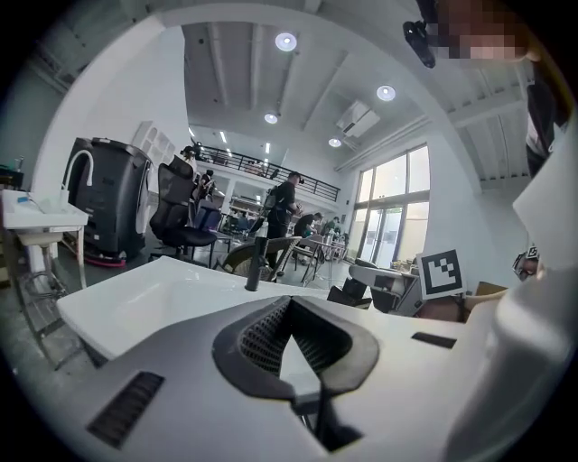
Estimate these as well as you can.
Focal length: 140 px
Q1. What's the camera's distance to the spot at (356, 118)?
A1. roughly 3.52 metres

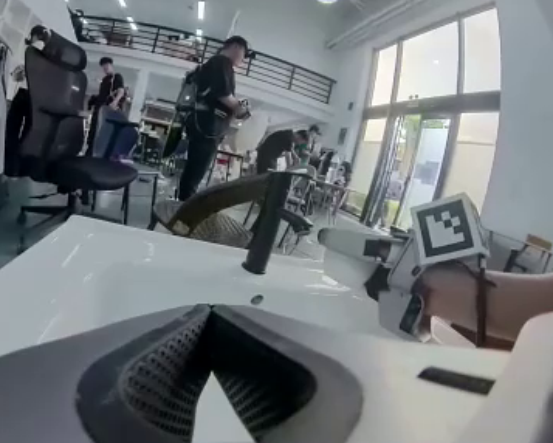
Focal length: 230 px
Q2. What's the camera's distance to the spot at (19, 48)?
A2. roughly 1.06 metres

